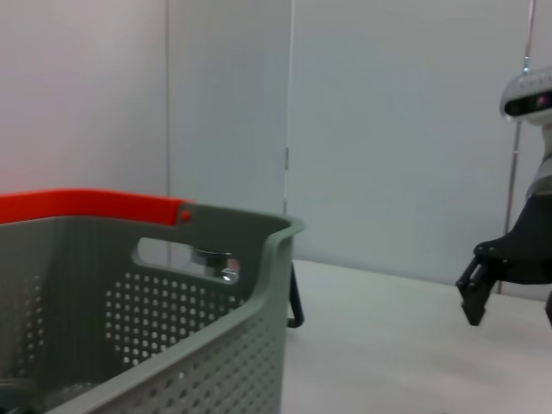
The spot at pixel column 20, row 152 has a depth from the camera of 46.5 cm.
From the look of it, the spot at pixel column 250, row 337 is 31.6 cm from the camera.
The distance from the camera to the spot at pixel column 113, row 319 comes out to 48.3 cm.
